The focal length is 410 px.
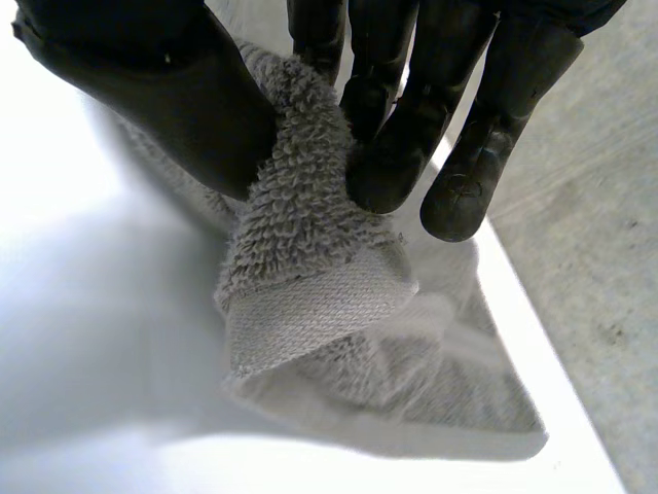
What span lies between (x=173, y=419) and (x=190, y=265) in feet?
0.194

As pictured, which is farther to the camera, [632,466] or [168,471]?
[632,466]

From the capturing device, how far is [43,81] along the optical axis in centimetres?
16.0

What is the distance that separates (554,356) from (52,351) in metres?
0.558

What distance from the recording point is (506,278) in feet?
1.730

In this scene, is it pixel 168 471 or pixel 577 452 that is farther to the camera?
pixel 577 452

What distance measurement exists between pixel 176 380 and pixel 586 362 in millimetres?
538

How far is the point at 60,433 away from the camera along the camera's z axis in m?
0.109

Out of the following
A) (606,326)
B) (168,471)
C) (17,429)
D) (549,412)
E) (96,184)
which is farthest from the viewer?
(606,326)

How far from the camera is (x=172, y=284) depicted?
0.507 ft

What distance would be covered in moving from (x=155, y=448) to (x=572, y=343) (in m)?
0.546

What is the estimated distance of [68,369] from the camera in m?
0.117

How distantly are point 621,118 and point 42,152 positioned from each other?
623 millimetres

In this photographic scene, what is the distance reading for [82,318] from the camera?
12.7 centimetres

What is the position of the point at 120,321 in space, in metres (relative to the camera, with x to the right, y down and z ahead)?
(-0.068, 0.026, 0.135)

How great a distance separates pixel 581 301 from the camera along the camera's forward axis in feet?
1.703

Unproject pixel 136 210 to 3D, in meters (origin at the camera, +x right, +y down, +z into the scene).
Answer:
(-0.075, -0.013, 0.160)

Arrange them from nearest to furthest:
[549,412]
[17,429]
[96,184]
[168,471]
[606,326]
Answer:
[17,429] < [168,471] < [96,184] < [549,412] < [606,326]

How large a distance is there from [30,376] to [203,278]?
0.222ft

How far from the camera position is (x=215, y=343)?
157 millimetres

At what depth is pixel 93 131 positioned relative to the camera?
164mm

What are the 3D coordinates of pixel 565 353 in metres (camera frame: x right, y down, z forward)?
(0.313, 0.143, 0.522)

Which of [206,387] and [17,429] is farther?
[206,387]
